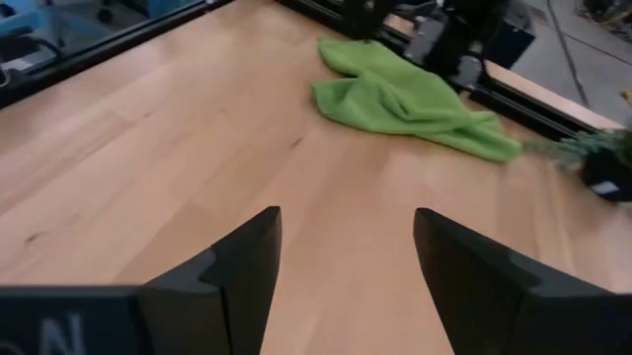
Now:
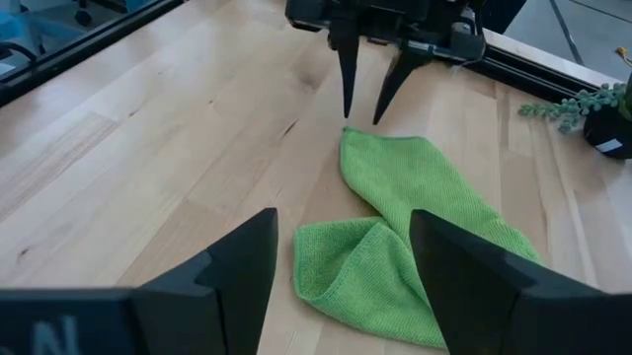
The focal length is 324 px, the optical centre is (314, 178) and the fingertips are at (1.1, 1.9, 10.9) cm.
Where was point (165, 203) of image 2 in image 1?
[171, 202]
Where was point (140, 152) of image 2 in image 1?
[152, 152]
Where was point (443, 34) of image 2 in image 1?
[452, 65]
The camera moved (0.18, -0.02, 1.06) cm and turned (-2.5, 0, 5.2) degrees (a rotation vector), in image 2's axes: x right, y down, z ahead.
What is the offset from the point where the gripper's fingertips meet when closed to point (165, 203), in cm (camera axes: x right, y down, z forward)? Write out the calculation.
In image 1: (171, 202)
Lens distortion: small
With the camera's turn undone = (171, 202) rotated by (2.5, 0, -5.2) degrees = (174, 201)
Parallax in x = 174 - 165 = 9 px, too small to triangulate
Depth by eye: about 25.8 cm
Right of the camera: about -12.0 cm
Down from the camera: about 2.1 cm
From the fingertips = (right, down, depth) - fingertips = (-12.0, 2.1, 25.8) - (1.1, 1.9, 10.9) = (-13.1, 0.2, 14.9) cm
Between the fingers? no
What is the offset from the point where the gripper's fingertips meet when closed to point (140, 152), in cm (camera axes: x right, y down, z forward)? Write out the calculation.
In image 1: (152, 152)
Lens distortion: small
With the camera's turn undone = (152, 152) rotated by (2.5, 0, -5.2) degrees = (149, 153)
Parallax in x = 149 - 140 = 9 px, too small to triangulate
Depth by eye: about 28.3 cm
Right of the camera = (x - centre x) * depth / focal length = (140 - 314) * 28.3 / 324 = -15.2 cm
Down from the camera = (y - centre y) * depth / focal length = (152 - 178) * 28.3 / 324 = -2.3 cm
From the fingertips = (right, down, depth) - fingertips = (-15.2, -2.3, 28.3) - (1.1, 1.9, 10.9) = (-16.3, -4.2, 17.4) cm
Between the fingers? no
